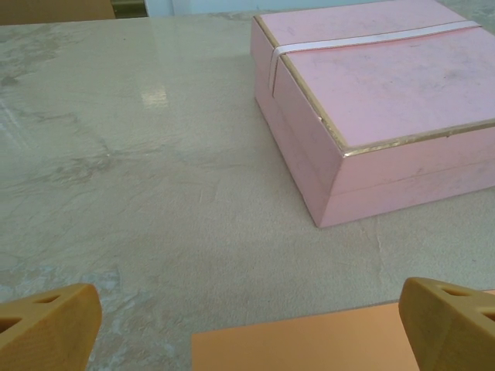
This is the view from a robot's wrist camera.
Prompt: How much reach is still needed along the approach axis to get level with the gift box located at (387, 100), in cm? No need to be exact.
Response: 9

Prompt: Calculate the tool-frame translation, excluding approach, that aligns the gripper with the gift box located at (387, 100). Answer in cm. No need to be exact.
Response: right 7, then up 4

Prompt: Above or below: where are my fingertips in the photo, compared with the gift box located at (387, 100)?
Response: below

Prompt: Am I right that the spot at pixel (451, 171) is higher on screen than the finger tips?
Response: yes

